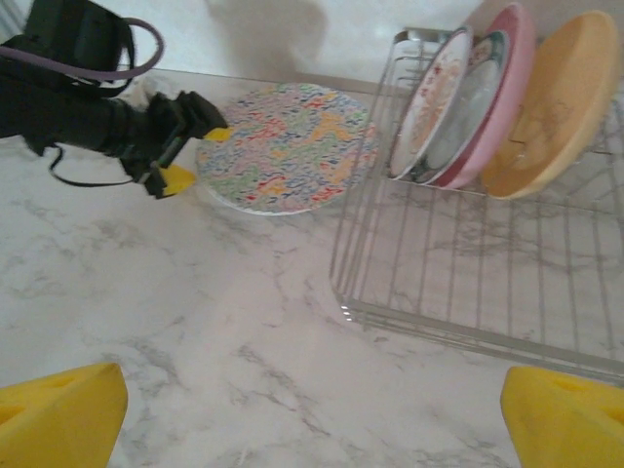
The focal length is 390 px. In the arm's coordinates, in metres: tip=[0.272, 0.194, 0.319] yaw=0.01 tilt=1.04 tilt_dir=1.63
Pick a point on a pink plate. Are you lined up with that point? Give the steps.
Pink plate: pixel (514, 19)
Where the gripper would land if it went straight down: below the image
Offset right in the image ≈ 0.182 m
Offset up in the image ≈ 0.358 m
Image right, in the arm's axes = (cos(yaw), sin(yaw)) = (cos(0.01), sin(0.01)) = (1.000, 0.010)
Image up, in the arm's axes = (-sin(yaw), cos(yaw)) = (-0.010, 1.000)
Move = offset right × image right + offset up × image up = 0.182 × (1.000, 0.010) + 0.358 × (-0.010, 1.000) = (0.178, 0.360) m
New position = tip + move = (0.272, 0.194) + (0.178, 0.360) = (0.450, 0.554) m
Length of the move = √(0.178² + 0.360²) = 0.402 m
Lined up (within 0.02 m)? 0.402 ≥ 0.02, so no
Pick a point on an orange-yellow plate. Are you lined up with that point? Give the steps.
Orange-yellow plate: pixel (572, 85)
Where the gripper would land if it went straight down: below the image
Offset right in the image ≈ 0.234 m
Offset up in the image ≈ 0.307 m
Image right, in the arm's axes = (cos(yaw), sin(yaw)) = (cos(0.01), sin(0.01)) = (1.000, 0.010)
Image up, in the arm's axes = (-sin(yaw), cos(yaw)) = (-0.010, 1.000)
Move = offset right × image right + offset up × image up = 0.234 × (1.000, 0.010) + 0.307 × (-0.010, 1.000) = (0.231, 0.309) m
New position = tip + move = (0.272, 0.194) + (0.231, 0.309) = (0.503, 0.503) m
Length of the move = √(0.231² + 0.309²) = 0.386 m
Lined up (within 0.02 m)? 0.386 ≥ 0.02, so no
